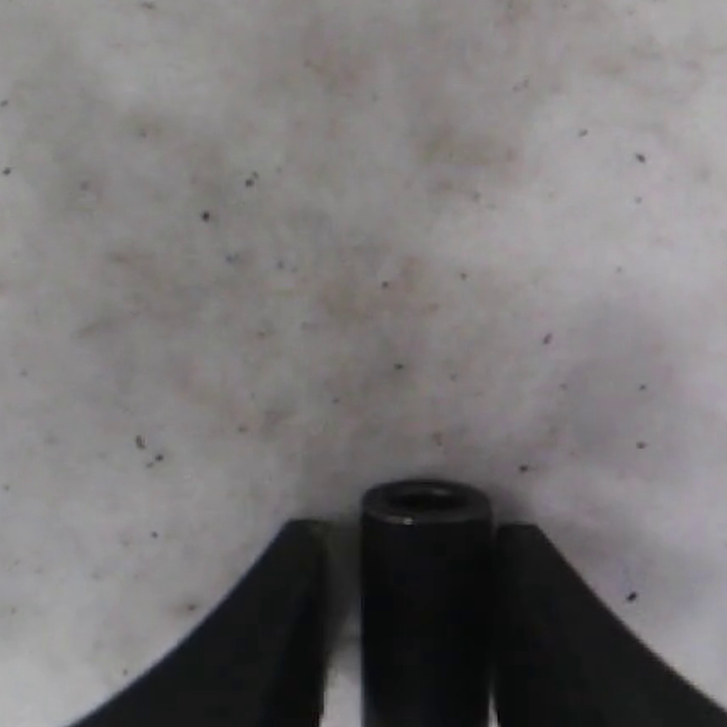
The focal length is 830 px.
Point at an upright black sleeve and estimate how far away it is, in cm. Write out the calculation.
Pixel: (425, 653)
Endpoints: (361, 623), (490, 623)
Span in pixels = 490 - 361 = 129 px
Actual span ~ 1.7 cm
Depth = focal length * actual span / span in pixels = 830 * 1.7 / 129 = 10.9 cm
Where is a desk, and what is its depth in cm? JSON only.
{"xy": [393, 179], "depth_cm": 11.1}
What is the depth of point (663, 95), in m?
0.11
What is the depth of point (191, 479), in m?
0.12
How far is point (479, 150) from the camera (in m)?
0.11
